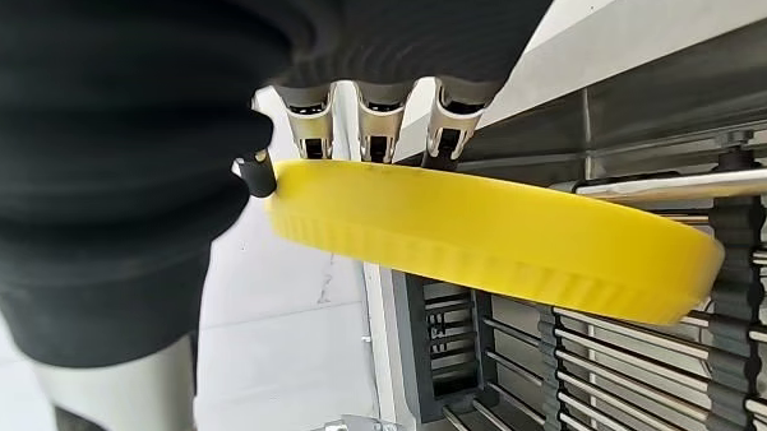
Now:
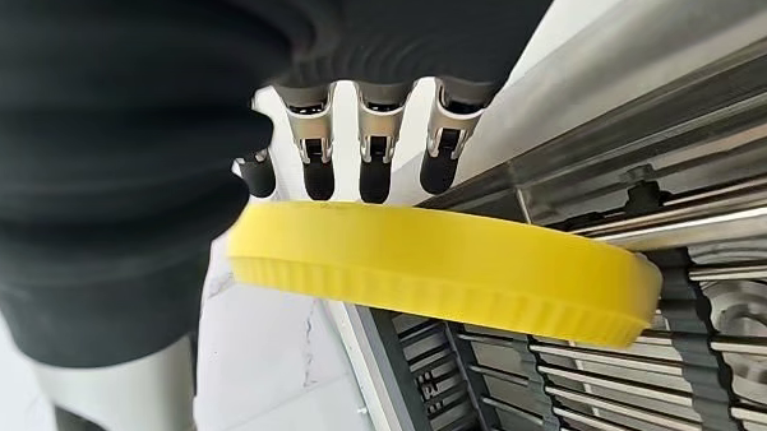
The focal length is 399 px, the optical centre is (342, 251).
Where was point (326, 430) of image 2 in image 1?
[327, 347]
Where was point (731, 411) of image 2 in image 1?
[746, 403]
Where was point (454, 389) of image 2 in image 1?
[462, 336]
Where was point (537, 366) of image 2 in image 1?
[554, 329]
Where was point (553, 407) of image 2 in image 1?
[557, 370]
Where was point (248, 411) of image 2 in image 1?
[260, 311]
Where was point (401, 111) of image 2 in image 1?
on the gripper
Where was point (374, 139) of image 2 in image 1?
on the gripper
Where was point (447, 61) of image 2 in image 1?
on the gripper
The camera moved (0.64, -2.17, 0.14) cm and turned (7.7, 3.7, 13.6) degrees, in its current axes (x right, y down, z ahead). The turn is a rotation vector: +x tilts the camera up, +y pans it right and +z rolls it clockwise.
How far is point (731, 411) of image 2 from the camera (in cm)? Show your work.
Match in image 1: (746, 403)
Lens distortion: small
With the camera's turn undone = (746, 403) rotated by (-7.7, -3.7, -13.6) degrees = (742, 358)
Disparity in y = 358 - 411 = -53 px
Pixels from centre = 358 - 251 = 107 px
Depth = (focal length × move down - pixels from centre × move ahead) / disparity = (399 × (-2.17) - 107 × 0.14) / (-53) = (-865.83 - 14.98) / (-53) = -880.81 / (-53) = 16.6 cm
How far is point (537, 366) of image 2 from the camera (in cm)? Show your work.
Match in image 1: (554, 329)
Lens distortion: small
With the camera's turn undone = (554, 329) rotated by (-7.7, -3.7, -13.6) degrees = (546, 333)
Disparity in y = 333 - 366 = -33 px
Pixels from centre = 333 - 251 = 82 px
Depth = (focal length × move down - pixels from centre × move ahead) / disparity = (399 × (-2.17) - 82 × 0.14) / (-33) = (-865.83 - 11.48) / (-33) = -877.31 / (-33) = 26.6 cm
